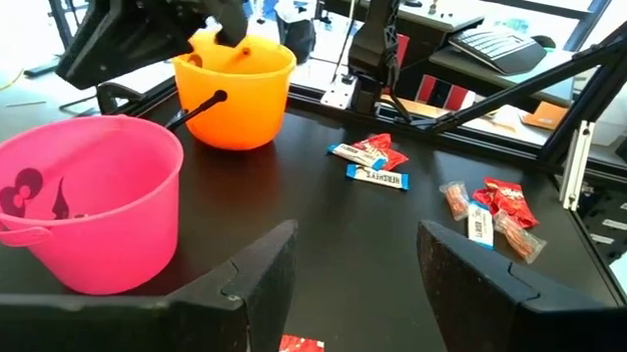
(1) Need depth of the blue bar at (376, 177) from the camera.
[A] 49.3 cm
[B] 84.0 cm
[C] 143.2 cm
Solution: [A]
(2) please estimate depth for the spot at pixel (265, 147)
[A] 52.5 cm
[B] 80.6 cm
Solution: [A]
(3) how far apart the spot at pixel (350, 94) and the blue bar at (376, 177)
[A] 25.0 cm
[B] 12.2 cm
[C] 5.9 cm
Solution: [A]
